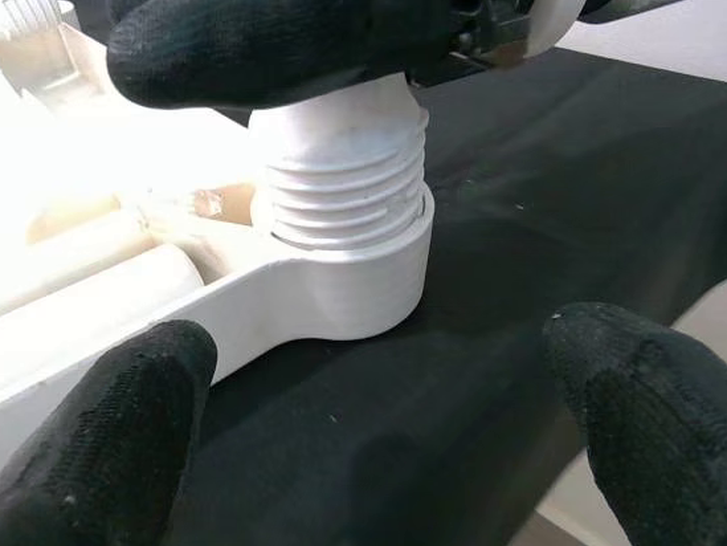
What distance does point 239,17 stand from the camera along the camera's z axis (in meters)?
0.074

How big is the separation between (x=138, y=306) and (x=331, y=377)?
6.2cm

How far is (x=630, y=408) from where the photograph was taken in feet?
0.245

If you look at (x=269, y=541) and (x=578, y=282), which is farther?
(x=578, y=282)

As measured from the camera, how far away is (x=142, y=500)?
0.067 metres

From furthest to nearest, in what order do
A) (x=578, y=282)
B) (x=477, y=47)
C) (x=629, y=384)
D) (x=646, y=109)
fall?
(x=646, y=109) > (x=578, y=282) > (x=477, y=47) > (x=629, y=384)

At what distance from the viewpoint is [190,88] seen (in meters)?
0.080

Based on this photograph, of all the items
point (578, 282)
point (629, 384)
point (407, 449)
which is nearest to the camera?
point (629, 384)

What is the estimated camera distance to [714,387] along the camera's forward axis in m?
0.068

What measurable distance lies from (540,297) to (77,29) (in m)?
0.320

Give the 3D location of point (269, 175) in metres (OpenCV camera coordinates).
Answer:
(-0.025, -0.026, 0.144)

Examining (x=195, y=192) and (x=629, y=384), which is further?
(x=195, y=192)

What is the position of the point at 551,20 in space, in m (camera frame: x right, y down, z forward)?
(0.042, -0.056, 0.121)

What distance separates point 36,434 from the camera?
65mm

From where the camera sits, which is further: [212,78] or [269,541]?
[269,541]

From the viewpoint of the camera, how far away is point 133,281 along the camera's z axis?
148mm

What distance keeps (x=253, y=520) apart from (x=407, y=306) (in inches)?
3.23

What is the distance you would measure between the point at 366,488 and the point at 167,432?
83 millimetres

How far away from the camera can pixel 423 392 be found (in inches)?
6.61

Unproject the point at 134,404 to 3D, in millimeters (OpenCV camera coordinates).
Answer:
(-30, 17, 70)

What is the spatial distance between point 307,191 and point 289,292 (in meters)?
0.034

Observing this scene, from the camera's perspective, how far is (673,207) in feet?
0.827

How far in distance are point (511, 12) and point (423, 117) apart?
0.135 feet
